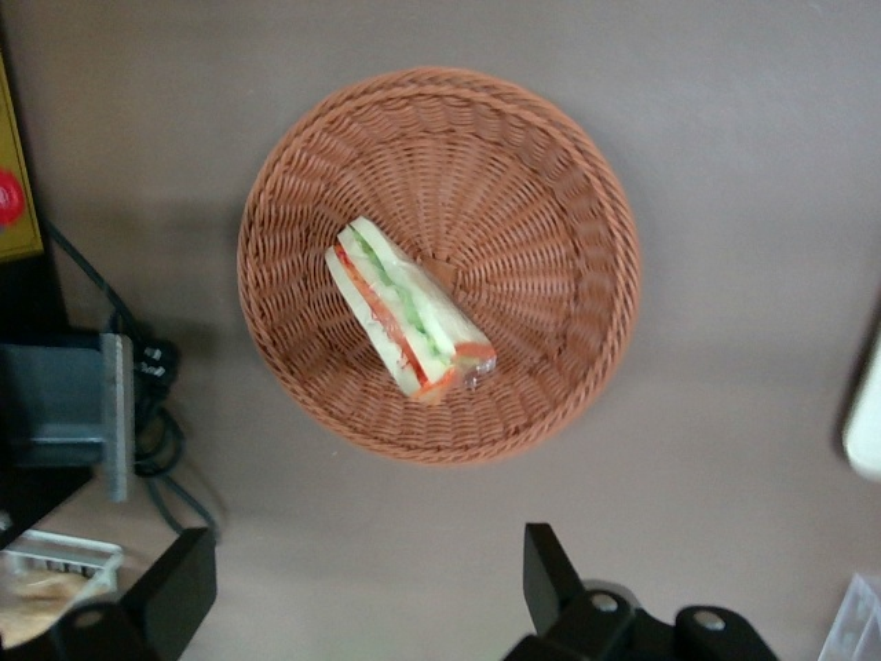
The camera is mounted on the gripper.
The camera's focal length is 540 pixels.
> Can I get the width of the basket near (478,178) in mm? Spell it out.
Two hundred eighty-nine millimetres.
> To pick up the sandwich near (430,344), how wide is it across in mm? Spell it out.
Sixty-one millimetres.
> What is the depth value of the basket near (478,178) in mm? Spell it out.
Four hundred five millimetres.
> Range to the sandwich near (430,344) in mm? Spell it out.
Three hundred forty-six millimetres.
